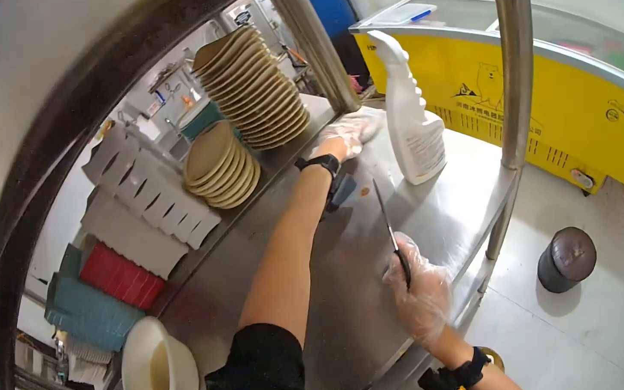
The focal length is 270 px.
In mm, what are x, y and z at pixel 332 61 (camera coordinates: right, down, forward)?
(42, -308, 555)

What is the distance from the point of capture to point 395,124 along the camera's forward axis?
13.91 inches

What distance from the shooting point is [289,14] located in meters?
0.488

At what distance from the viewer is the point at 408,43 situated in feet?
4.681

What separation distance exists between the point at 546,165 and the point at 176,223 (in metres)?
1.800

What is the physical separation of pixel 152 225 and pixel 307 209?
43.3 centimetres

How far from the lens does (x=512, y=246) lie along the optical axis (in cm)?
109.0

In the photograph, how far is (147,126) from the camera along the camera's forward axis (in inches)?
77.49

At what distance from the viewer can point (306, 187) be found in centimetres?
37.3

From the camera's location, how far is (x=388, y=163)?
0.537 m

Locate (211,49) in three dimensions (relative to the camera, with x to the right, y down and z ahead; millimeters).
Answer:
(-270, -376, 577)

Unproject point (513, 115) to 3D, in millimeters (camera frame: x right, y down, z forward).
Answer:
(291, -121, 290)

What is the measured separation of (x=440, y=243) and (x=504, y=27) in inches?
12.76

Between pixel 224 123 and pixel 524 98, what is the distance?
67.2 cm

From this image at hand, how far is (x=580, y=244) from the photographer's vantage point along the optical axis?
2.318 ft

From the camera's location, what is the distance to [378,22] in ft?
4.413
